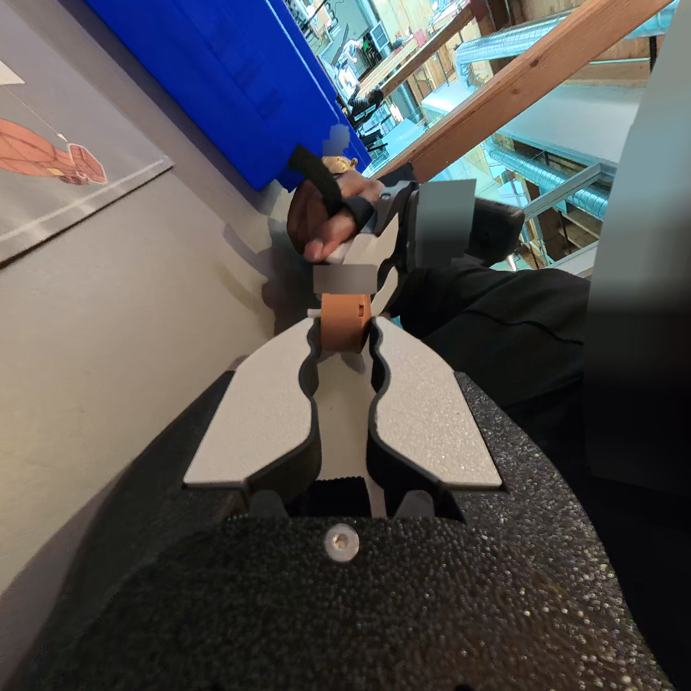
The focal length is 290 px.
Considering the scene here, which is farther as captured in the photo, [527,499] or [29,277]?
[29,277]

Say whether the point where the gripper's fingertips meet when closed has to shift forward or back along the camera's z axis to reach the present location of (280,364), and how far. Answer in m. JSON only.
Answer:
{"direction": "back", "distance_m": 0.047}

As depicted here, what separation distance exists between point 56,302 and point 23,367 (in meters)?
0.028

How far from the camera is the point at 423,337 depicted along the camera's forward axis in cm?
45.3

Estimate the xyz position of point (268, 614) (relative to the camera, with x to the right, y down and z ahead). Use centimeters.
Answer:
(-1.1, 3.8, 4.1)

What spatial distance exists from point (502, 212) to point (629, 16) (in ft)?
6.163

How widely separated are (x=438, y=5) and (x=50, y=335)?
22.281 ft

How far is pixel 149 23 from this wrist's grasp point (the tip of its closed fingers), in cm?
26.4

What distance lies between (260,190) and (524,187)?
215.14 inches

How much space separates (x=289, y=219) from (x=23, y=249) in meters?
0.190

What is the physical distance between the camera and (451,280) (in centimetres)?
43.3

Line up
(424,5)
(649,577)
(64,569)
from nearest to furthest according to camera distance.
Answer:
(64,569) < (649,577) < (424,5)

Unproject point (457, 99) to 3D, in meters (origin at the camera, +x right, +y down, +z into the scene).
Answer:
(1.830, -4.035, 4.748)

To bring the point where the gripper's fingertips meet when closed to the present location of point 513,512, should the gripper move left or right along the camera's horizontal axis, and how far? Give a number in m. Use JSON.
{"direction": "right", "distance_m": 0.034}

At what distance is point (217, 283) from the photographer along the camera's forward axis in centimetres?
18.6

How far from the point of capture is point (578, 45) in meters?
1.238

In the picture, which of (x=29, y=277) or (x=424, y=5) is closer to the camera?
(x=29, y=277)

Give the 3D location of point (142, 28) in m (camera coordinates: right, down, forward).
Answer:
(-0.145, -0.226, 0.207)

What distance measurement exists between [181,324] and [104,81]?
0.171 m

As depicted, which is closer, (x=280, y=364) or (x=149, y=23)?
(x=280, y=364)

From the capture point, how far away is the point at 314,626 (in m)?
0.040

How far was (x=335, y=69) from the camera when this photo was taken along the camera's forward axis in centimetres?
437.8

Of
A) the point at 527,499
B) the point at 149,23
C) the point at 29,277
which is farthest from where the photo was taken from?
the point at 149,23

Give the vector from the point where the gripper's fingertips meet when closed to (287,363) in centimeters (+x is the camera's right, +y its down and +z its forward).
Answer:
(-1.9, 1.7, -4.6)

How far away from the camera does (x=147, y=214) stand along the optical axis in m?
0.164

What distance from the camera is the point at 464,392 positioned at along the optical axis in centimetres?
8.6

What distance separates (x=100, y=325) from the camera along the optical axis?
117 mm
